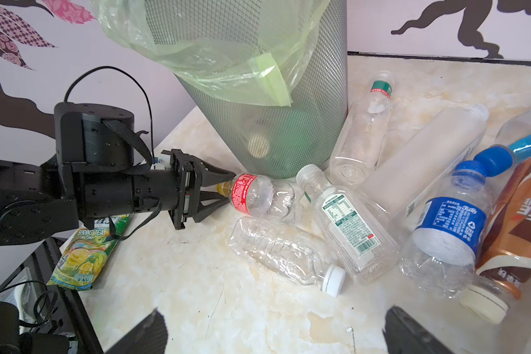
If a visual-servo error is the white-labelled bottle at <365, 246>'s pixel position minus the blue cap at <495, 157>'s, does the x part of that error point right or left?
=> left
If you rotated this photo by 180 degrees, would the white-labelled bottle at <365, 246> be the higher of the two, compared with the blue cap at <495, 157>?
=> yes
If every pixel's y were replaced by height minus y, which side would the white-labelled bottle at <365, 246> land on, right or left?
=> right
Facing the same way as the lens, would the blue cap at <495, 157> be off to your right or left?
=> right
